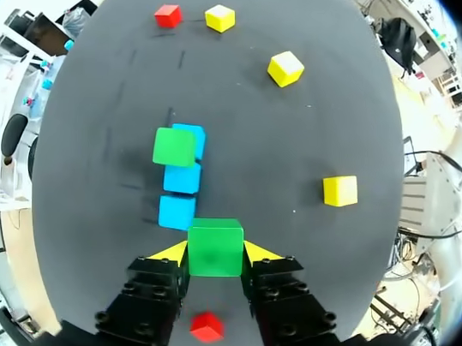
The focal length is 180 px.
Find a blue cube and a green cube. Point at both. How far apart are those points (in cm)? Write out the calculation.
Blue cube: at (177, 210), depth ≈ 16.8 cm
Green cube: at (215, 239), depth ≈ 9.1 cm
Difference across the image ≈ 3.7 cm
Depth difference = 16.8 - 9.1 = 7.7 cm
Total distance = √(difference across the image² + depth difference²) = √(3.7² + 7.7²) = 8.5 cm
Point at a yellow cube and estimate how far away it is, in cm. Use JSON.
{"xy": [285, 68], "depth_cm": 16.4}
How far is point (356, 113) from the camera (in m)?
0.187
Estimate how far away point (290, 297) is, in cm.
5.6
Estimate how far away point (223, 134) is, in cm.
19.7
